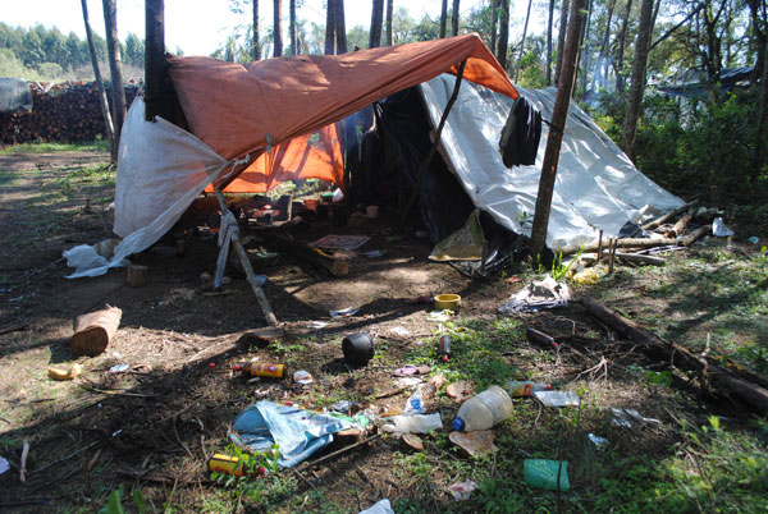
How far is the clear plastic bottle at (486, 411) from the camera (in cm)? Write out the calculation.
Endpoints: (453, 426), (510, 397)
True size ≈ 34.4 cm
Size in pixels = sqrt((510 - 453)^2 + (426 - 397)^2) = 64 px
Focal length ≈ 470 px
Distance from the camera = focal length * true size / size in pixels = 470 * 34.4 / 64 = 252.6 cm
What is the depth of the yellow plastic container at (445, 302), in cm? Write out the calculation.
Endpoints: (433, 302), (461, 302)
True size ≈ 24.9 cm
Size in pixels = 461 - 433 = 28 px
Distance from the camera = focal length * true size / size in pixels = 470 * 24.9 / 28 = 418.0 cm
